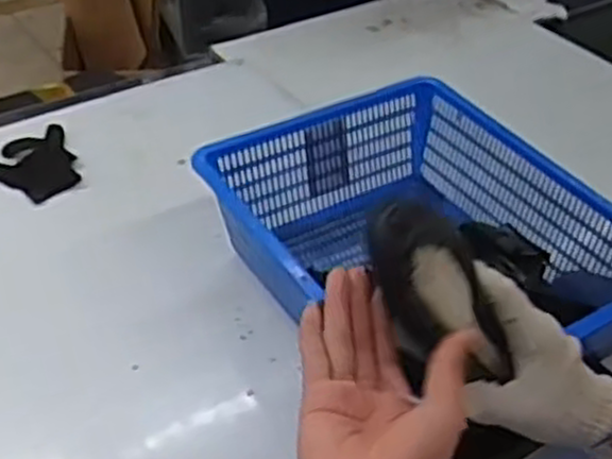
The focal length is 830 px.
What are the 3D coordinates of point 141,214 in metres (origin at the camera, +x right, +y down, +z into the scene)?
(-0.214, -0.020, 1.103)

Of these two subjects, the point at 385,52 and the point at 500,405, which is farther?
the point at 385,52

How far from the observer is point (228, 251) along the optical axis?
1026mm

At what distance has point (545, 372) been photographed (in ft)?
1.95

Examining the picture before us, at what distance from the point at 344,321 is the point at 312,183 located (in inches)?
22.13

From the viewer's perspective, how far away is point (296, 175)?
1.05 metres

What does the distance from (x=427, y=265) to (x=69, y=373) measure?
0.55m

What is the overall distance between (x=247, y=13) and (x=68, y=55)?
23.21 inches

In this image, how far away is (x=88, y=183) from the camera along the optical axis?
116.3cm

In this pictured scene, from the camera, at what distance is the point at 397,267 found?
19.75 inches

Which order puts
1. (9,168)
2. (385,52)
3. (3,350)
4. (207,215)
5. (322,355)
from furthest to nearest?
(385,52), (9,168), (207,215), (3,350), (322,355)

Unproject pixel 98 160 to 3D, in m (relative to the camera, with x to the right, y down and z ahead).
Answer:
(-0.293, -0.096, 1.198)

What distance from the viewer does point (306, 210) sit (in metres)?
1.07

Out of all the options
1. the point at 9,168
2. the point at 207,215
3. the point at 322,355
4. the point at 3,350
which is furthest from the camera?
the point at 9,168

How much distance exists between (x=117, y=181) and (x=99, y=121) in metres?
0.17

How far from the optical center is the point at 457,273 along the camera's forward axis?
0.55m

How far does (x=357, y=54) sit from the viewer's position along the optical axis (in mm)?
1699

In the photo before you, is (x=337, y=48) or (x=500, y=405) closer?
(x=500, y=405)

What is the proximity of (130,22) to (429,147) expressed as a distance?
64.95 inches

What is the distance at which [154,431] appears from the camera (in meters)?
0.85

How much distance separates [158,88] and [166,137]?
0.553 feet

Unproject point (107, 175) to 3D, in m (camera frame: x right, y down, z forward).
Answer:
(-0.273, -0.073, 1.170)
